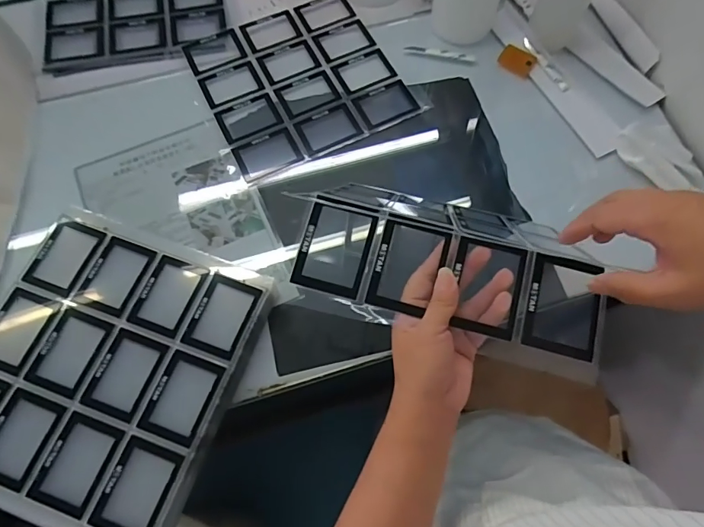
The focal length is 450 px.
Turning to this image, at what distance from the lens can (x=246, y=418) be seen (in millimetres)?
775

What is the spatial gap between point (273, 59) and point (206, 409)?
1.675ft

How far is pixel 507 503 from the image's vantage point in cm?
35.8

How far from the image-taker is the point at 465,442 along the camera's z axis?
546mm

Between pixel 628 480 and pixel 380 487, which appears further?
pixel 628 480

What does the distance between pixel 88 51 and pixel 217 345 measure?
1.668 ft

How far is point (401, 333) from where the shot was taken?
0.377m

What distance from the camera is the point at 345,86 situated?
67.3 centimetres

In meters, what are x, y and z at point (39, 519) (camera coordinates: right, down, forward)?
(-0.297, 0.244, 0.444)

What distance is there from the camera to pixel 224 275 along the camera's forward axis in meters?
0.533

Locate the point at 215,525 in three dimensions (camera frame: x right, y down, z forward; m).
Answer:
(-0.231, 0.443, 0.780)

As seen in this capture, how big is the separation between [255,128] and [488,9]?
392 millimetres

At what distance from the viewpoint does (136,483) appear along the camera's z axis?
46.2 cm

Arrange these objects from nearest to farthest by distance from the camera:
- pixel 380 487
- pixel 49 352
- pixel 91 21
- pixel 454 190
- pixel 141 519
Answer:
pixel 380 487, pixel 141 519, pixel 49 352, pixel 454 190, pixel 91 21

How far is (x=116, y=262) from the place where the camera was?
0.540 m

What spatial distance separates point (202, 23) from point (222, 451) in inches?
27.00

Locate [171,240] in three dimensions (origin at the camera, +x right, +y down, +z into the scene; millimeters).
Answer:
(-223, -29, 570)

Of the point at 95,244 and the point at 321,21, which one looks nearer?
the point at 95,244

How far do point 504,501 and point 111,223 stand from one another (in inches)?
20.52

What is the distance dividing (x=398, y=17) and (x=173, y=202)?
1.494 feet

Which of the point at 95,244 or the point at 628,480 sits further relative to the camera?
the point at 95,244

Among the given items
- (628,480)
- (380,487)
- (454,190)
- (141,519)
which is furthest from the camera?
(454,190)

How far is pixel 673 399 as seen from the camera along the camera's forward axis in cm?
80.1
